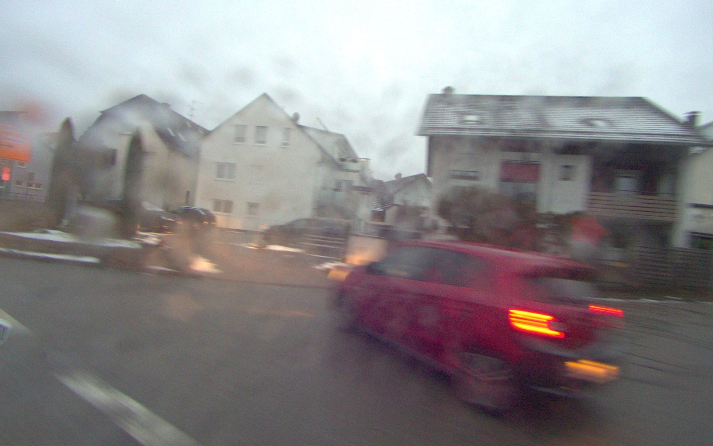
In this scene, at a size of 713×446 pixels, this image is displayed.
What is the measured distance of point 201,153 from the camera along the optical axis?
29.5 meters

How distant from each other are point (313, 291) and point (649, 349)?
22.0 ft

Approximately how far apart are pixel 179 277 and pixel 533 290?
7.81 m

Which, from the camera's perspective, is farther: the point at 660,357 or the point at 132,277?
the point at 132,277

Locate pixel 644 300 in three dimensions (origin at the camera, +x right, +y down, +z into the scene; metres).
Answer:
(10.03, 2.27, 12.84)

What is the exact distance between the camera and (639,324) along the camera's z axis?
26.8ft

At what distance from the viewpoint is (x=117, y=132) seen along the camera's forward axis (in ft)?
103

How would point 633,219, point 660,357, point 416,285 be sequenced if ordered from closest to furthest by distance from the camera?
point 416,285 → point 660,357 → point 633,219

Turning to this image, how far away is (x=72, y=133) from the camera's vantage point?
13.9 m

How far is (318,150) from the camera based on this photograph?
92.2 ft

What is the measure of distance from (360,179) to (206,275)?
77.5ft

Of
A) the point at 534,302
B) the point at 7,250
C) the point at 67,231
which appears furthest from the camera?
the point at 67,231

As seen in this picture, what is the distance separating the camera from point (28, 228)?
11.0 meters

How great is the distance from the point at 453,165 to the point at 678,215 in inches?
404

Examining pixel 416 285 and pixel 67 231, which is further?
pixel 67 231

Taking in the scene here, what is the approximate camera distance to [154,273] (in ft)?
27.8

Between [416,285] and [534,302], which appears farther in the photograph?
[416,285]

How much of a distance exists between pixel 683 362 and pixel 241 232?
27.3 meters

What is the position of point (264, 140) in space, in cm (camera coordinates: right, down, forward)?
(-738, -704, 2893)

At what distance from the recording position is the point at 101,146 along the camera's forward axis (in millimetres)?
30132

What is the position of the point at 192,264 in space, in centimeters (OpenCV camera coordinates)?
(-412, 76, 911)

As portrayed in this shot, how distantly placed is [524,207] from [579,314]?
40.8 feet

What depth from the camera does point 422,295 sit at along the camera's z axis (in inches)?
159
